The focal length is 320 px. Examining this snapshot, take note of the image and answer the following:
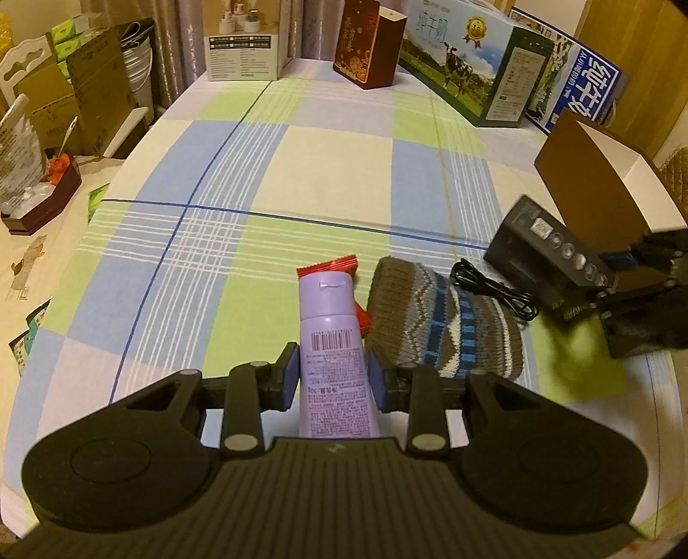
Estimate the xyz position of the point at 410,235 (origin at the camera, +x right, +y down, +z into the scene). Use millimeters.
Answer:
(77, -39, 324)

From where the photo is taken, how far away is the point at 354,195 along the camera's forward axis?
348 millimetres

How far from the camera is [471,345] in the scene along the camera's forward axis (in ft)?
0.77

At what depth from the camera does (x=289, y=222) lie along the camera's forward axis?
318mm

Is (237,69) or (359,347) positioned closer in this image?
(359,347)

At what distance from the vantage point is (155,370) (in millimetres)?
220

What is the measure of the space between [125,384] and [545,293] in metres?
0.38

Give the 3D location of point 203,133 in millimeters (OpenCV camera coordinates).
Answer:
(-184, -195, 390)

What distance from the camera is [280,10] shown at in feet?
1.24

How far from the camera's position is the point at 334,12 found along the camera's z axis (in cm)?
102.8

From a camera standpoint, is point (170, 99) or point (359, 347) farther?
point (170, 99)

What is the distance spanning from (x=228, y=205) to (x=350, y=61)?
0.38m

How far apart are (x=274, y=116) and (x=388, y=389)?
17.01 inches

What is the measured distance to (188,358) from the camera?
0.23m

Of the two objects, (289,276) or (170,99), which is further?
(170,99)

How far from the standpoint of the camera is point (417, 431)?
0.212ft

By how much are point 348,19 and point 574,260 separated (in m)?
0.51
